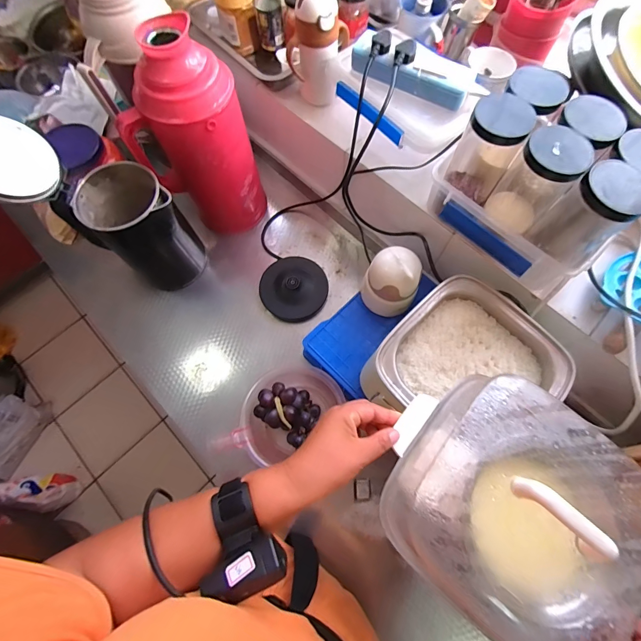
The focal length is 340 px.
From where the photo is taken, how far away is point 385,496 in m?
0.372

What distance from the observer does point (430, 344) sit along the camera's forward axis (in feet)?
1.677

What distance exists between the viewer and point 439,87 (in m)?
0.494

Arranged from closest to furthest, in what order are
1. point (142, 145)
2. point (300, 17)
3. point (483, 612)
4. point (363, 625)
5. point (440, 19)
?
point (483, 612), point (363, 625), point (300, 17), point (440, 19), point (142, 145)

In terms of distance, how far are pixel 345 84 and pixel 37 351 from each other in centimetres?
170.3

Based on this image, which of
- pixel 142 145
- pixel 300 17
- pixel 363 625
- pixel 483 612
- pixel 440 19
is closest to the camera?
pixel 483 612

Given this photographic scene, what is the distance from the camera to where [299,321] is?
28.07 inches

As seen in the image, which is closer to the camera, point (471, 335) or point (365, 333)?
point (471, 335)

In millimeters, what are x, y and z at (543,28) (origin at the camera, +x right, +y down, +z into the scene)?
(369, -484, 532)

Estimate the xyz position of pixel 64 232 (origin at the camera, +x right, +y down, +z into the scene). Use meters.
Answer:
(-0.556, -0.194, 0.760)

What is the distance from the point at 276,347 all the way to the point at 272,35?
1.998ft

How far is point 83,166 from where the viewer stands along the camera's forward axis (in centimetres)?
57.4

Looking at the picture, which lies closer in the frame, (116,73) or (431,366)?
(431,366)

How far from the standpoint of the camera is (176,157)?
22.90 inches

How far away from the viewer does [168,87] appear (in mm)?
474

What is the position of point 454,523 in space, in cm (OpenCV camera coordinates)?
(11.9, 17.8, 30.6)

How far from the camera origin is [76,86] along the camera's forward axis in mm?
727

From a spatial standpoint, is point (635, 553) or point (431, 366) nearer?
point (635, 553)

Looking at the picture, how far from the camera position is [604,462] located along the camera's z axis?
0.333 m

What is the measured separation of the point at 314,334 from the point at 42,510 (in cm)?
109.8

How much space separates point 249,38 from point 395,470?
81.1 centimetres

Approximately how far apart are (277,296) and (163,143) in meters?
0.328

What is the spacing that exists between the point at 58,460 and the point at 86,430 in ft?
0.411
